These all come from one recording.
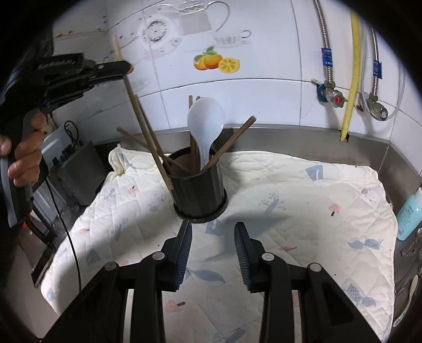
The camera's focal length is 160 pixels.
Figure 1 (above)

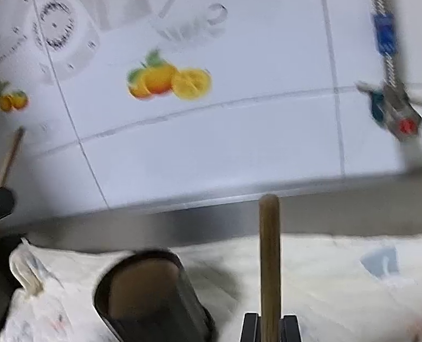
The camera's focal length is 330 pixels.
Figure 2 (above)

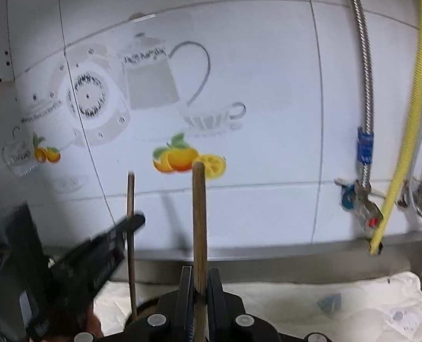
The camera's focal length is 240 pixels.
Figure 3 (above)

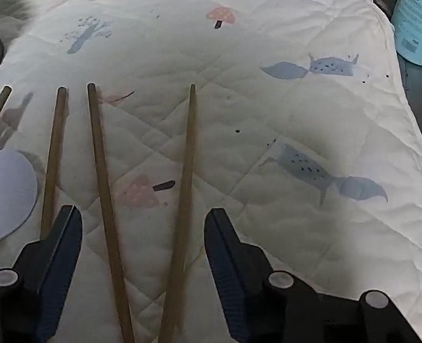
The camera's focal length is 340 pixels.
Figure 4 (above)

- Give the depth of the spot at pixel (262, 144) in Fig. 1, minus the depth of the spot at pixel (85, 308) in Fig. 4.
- 183 millimetres
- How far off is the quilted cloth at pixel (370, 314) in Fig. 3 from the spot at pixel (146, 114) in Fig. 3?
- around 484 millimetres
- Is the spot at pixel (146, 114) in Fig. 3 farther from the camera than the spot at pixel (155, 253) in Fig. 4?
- yes
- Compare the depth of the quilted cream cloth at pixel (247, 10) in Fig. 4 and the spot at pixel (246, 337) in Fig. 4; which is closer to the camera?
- the spot at pixel (246, 337) in Fig. 4
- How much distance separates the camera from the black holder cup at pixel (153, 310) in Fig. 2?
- around 278 millimetres
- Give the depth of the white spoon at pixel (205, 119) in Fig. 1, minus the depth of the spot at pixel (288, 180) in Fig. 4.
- 65 millimetres
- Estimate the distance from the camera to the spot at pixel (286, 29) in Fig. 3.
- around 238 millimetres
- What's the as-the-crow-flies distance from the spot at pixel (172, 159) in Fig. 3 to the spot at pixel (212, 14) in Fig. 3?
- around 201 millimetres
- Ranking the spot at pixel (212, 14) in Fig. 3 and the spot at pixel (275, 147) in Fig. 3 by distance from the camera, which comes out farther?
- the spot at pixel (275, 147) in Fig. 3
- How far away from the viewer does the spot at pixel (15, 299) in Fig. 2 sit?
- around 509 millimetres
